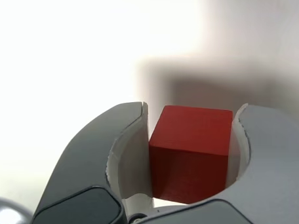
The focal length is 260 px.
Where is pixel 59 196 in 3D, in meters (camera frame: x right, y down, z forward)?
(-0.026, 0.024, 0.072)

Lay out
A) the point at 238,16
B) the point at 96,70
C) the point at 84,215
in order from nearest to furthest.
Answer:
the point at 84,215, the point at 238,16, the point at 96,70

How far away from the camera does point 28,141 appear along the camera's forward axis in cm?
26.9

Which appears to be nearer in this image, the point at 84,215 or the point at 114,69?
the point at 84,215

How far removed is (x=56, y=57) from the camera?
20.3cm

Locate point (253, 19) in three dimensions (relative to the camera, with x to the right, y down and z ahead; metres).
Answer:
(0.061, -0.054, 0.153)

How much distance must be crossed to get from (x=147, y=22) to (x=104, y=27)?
31 millimetres

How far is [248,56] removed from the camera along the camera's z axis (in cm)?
16.5

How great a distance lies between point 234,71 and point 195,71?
0.085ft

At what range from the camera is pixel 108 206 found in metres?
0.067

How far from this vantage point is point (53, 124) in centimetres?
24.5

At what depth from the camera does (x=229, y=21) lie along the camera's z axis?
157 mm

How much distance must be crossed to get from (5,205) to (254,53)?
1.193 ft

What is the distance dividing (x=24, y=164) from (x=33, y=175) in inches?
0.77

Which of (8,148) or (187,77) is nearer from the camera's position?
(187,77)

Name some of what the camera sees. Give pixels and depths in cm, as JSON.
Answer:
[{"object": "red cube", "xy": [189, 151], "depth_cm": 11.1}]

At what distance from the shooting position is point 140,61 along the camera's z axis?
0.187 meters

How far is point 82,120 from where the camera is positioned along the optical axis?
9.13 inches
